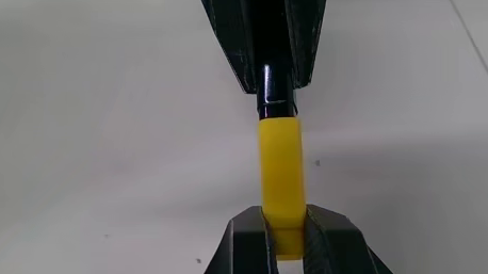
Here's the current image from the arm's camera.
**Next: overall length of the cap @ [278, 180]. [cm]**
The actual length of the cap @ [278, 180] is close to 3 cm.

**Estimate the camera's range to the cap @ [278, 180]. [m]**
In this image, the depth of the cap @ [278, 180] is roughly 0.09 m.

